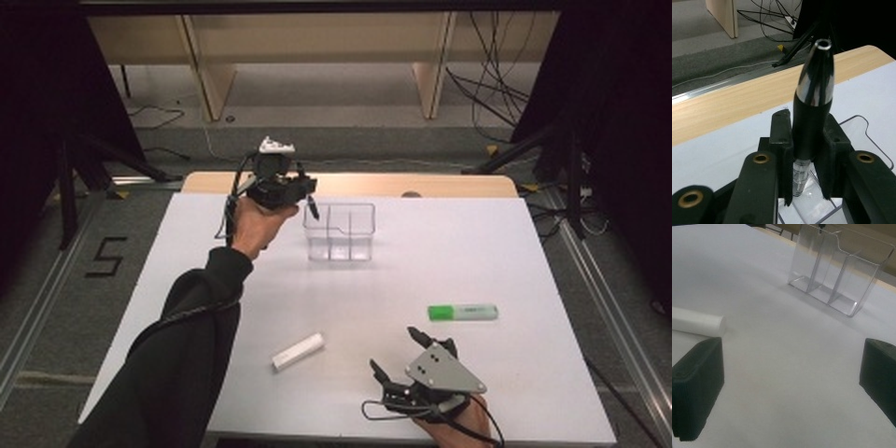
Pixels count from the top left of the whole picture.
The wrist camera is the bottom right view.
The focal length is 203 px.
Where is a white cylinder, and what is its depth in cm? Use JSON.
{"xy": [682, 319], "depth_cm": 21.7}
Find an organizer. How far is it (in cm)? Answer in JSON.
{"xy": [840, 268], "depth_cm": 28.7}
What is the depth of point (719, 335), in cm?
22.4
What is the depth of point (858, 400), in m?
0.204
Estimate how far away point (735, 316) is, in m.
0.267
